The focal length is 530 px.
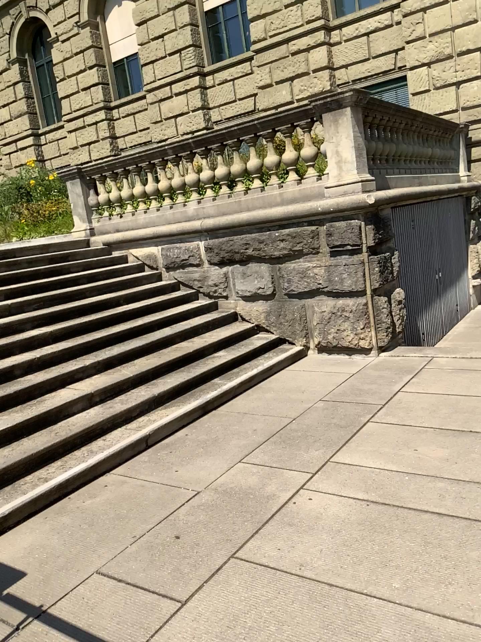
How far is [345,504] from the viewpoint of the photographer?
3012mm

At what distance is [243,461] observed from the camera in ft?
12.3

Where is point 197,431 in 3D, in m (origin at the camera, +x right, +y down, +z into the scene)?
(-0.35, 0.99, 4.49)

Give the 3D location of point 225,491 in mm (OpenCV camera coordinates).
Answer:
(-87, 1113, 3348)

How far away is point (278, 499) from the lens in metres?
3.17

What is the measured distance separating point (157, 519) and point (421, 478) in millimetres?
1580

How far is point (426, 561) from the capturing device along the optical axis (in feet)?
7.95

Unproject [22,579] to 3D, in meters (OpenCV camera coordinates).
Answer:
(-1.11, 1.36, 2.73)

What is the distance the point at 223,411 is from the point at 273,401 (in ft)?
1.57

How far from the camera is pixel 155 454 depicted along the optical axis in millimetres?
4039

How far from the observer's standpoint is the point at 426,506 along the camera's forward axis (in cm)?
288

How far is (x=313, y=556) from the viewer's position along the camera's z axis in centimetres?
256

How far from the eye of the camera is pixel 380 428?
4.02 meters

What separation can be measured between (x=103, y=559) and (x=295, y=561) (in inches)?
40.2

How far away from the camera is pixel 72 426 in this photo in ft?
14.0

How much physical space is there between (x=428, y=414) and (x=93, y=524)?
2624 millimetres
